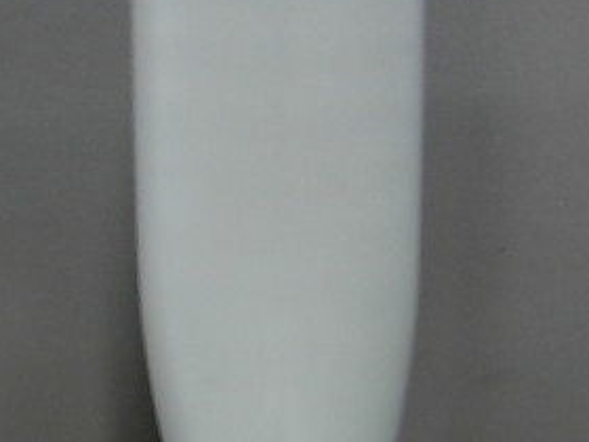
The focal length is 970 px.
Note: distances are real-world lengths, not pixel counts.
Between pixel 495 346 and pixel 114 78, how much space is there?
0.155 meters

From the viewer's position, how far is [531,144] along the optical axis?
331mm

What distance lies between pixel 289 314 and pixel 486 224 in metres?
0.217

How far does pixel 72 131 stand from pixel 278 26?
0.703 ft

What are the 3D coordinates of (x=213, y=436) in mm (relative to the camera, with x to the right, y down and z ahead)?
(-11, 28, 125)

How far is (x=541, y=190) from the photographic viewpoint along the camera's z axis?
33.1 centimetres

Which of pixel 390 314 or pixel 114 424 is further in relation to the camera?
pixel 114 424

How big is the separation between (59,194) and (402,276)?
0.713 feet

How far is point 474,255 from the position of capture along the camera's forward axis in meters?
0.331

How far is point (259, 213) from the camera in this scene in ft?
0.406

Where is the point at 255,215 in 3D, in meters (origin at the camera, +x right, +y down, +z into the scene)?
(-0.005, -0.001, 0.124)

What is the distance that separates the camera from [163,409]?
0.427ft

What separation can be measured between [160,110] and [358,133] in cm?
2.6

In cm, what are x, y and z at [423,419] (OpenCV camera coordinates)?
(4.3, 6.6, 33.0)

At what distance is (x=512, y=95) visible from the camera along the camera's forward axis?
0.331m

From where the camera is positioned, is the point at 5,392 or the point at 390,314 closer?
the point at 390,314

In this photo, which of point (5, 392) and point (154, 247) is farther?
point (5, 392)

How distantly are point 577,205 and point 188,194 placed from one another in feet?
0.764

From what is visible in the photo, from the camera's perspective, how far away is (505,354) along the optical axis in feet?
1.087

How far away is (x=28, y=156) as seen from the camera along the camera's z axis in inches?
12.76

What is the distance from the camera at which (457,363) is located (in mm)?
331
